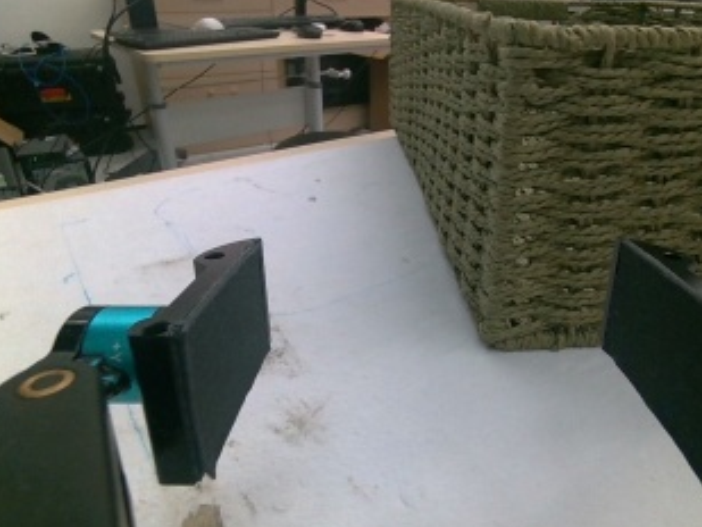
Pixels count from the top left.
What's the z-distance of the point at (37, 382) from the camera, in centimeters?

6.9 cm

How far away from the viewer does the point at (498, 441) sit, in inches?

6.3 in

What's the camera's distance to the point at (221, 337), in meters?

0.087 m

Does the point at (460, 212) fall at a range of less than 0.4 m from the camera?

yes

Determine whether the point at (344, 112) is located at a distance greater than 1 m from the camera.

yes

